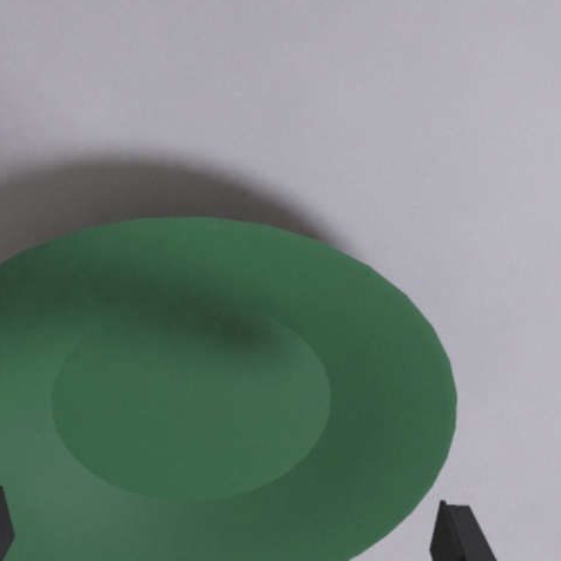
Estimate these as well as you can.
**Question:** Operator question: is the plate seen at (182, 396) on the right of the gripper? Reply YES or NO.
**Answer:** NO

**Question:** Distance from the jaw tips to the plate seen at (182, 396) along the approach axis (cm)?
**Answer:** Roughly 4.4 centimetres ahead of the tips.

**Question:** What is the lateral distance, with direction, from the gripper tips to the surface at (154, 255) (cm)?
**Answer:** About 1.6 centimetres to the left, I think.

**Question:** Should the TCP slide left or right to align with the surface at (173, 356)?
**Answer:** It's left for the surface at (173, 356).

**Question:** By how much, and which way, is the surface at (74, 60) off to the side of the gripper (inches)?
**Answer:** Approximately 1.2 inches to the left.

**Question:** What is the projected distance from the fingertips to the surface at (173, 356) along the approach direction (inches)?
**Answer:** That'd be 1.6 inches.

